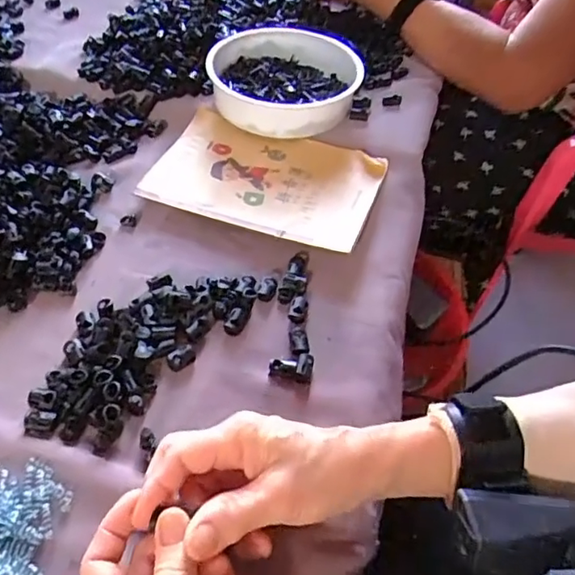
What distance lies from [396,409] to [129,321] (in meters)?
0.21

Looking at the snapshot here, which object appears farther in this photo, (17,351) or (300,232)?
(300,232)

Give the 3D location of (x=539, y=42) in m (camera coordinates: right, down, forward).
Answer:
(0.287, -0.281, 0.631)

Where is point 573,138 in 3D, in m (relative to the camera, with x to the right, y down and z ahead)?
(0.354, -0.186, 0.697)

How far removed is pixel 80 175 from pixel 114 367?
219mm

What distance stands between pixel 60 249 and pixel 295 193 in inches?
8.42

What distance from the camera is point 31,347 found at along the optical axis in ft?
1.32

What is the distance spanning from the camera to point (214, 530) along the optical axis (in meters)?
0.28

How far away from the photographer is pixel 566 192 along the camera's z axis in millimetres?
757

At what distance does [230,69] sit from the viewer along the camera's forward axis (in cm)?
59.7

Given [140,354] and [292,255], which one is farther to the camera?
[292,255]

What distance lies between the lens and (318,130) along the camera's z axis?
0.56 meters

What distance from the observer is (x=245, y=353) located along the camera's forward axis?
0.42m

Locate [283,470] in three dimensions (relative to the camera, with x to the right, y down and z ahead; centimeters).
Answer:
(-0.3, 9.4, 29.9)

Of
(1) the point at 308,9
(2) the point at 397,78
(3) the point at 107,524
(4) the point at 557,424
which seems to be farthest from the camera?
(1) the point at 308,9

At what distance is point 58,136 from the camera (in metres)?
0.53

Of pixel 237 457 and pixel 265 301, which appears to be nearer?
pixel 237 457

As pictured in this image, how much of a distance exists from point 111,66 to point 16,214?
0.24m

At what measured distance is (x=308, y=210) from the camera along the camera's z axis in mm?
499

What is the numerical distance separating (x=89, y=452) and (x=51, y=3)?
634mm

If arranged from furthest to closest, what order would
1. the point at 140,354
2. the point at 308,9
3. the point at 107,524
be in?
the point at 308,9 > the point at 140,354 > the point at 107,524

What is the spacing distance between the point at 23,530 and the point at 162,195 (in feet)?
0.95

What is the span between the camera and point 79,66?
61.1cm
